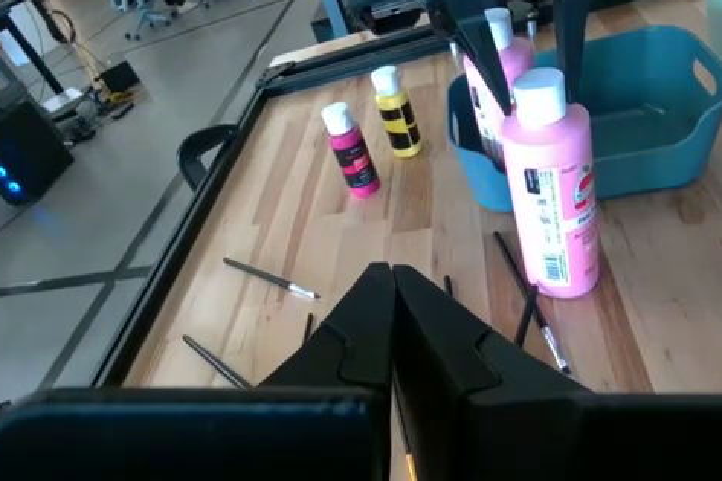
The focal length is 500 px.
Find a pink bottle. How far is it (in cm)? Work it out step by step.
Pixel: (547, 135)
Opposite edges: (510, 187), (593, 179)
Size in the image = sqrt((593 - 510)**2 + (187 - 179)**2) = 83 px
Physical size ~ 4.7 cm
Distance from the camera = focal length * physical size / size in the image = 500 * 4.7 / 83 = 28.3 cm
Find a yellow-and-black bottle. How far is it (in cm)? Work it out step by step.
Pixel: (394, 106)
Opposite edges: (380, 67), (411, 156)
Size in the image = sqrt((411 - 380)**2 + (156 - 67)**2) = 94 px
Physical size ~ 10.2 cm
Distance from the camera = focal length * physical size / size in the image = 500 * 10.2 / 94 = 54.3 cm
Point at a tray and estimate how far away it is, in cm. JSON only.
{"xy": [644, 96], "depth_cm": 45.9}
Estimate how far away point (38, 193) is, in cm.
317.8
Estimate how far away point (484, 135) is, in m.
0.400
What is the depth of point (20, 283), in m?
2.394
